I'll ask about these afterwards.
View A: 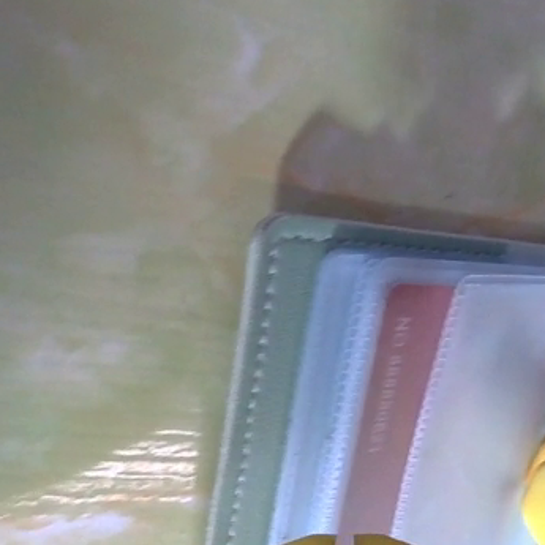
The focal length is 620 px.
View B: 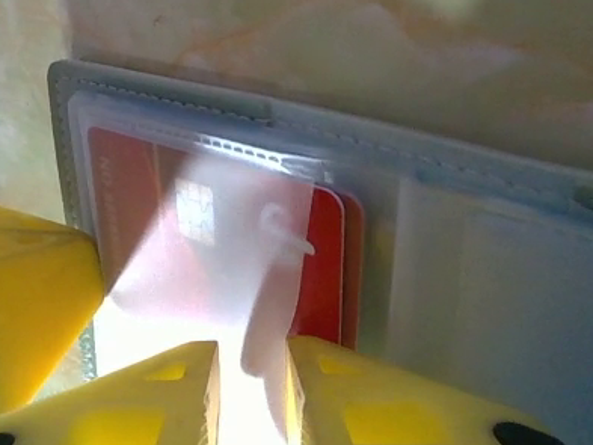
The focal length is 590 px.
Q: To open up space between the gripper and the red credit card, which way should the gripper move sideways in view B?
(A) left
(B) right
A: B
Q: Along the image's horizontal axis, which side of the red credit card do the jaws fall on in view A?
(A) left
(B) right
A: A
